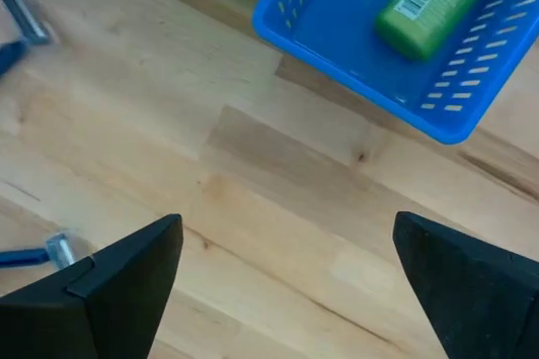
**Question:** How much does the wrist need to advance for the fingertips to be even with the green tube near x=418, y=15, in cm? Answer in a sentence.
**Answer:** The approach depth from the fingertips to the green tube near x=418, y=15 is about 9.0 cm.

**Question:** Which direction and how far sideways to align the fingertips with the green tube near x=418, y=15, in cm? Answer in a sentence.
**Answer:** The side offset from the fingertips to the green tube near x=418, y=15 works out to 6.8 cm to the right.

